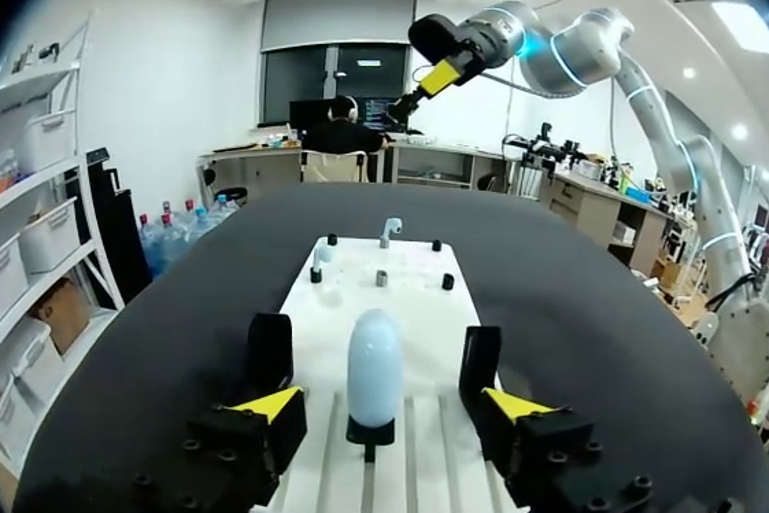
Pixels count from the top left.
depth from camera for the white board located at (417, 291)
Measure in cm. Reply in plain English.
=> Depth: 25.5 centimetres.
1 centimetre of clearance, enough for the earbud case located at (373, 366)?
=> no
